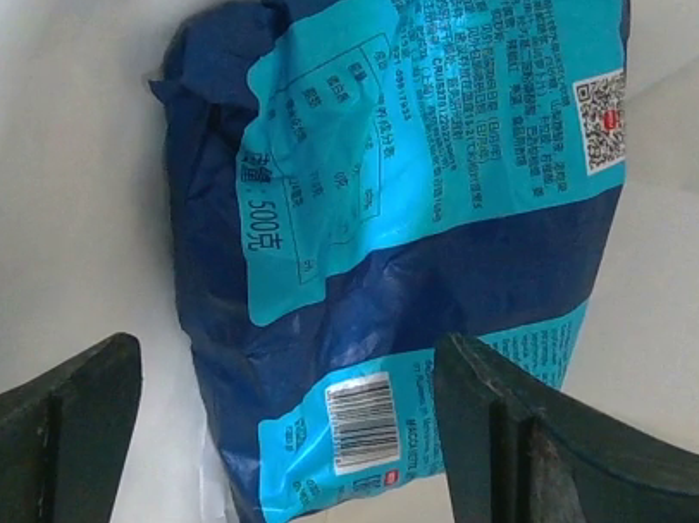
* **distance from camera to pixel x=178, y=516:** 225 mm.
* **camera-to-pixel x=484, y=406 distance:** 108 mm.
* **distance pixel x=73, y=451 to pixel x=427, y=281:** 131 mm.
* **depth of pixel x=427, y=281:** 212 mm.
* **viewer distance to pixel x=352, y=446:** 220 mm.
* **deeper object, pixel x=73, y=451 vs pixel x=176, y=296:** Pixel x=176, y=296.
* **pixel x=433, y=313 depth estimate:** 215 mm.
